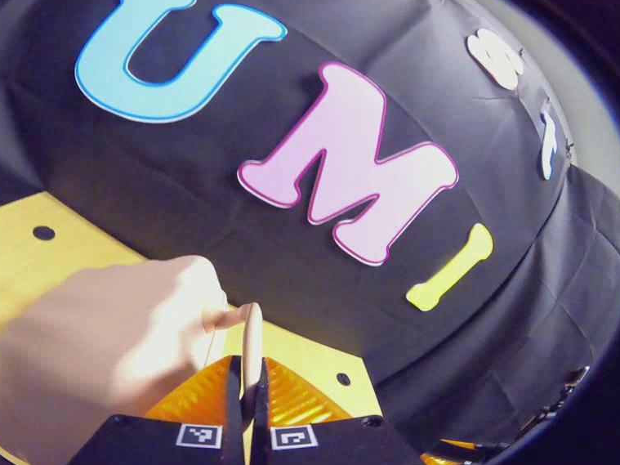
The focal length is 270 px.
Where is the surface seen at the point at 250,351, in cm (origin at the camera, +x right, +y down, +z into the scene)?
(-2.7, 6.9, 11.8)

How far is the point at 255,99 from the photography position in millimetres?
360

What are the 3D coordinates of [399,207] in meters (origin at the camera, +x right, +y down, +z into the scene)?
(0.181, -0.057, 0.503)

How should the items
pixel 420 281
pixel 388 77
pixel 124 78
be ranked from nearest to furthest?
pixel 124 78, pixel 388 77, pixel 420 281

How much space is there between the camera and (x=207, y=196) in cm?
43.4

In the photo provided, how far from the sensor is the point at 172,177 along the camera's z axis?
0.40 meters

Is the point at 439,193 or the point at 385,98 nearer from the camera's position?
the point at 385,98

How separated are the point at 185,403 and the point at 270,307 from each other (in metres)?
0.56

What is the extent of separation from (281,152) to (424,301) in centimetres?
58.0

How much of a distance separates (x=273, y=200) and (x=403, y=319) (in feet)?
1.78

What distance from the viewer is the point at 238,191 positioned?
0.44m

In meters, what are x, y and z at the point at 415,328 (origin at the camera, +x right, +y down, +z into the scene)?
(0.351, 0.334, 0.734)

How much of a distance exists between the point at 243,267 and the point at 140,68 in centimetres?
48.4

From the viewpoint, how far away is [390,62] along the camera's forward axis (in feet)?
1.18

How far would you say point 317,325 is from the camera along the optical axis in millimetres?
662

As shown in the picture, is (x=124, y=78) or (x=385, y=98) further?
(x=385, y=98)

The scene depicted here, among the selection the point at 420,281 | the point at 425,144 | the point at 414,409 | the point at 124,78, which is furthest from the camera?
the point at 414,409

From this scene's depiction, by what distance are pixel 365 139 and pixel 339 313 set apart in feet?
1.53

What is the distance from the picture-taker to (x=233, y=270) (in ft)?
1.76

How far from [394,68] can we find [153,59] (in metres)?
0.41

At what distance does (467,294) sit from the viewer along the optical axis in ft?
2.27

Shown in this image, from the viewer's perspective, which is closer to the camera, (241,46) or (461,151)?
(241,46)

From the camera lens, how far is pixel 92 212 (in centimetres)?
43.5
